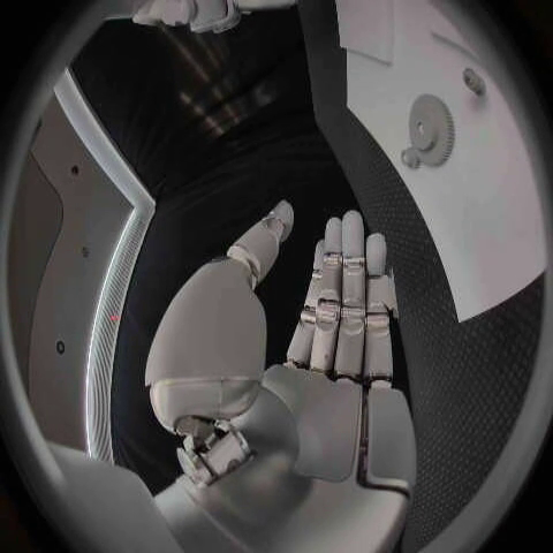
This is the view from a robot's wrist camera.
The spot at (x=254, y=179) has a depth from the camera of 116 cm.
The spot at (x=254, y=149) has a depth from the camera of 128 cm.
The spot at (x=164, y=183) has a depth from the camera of 148 cm.
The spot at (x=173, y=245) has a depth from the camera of 124 cm.
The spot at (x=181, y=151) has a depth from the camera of 125 cm.
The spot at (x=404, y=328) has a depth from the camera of 23 cm.
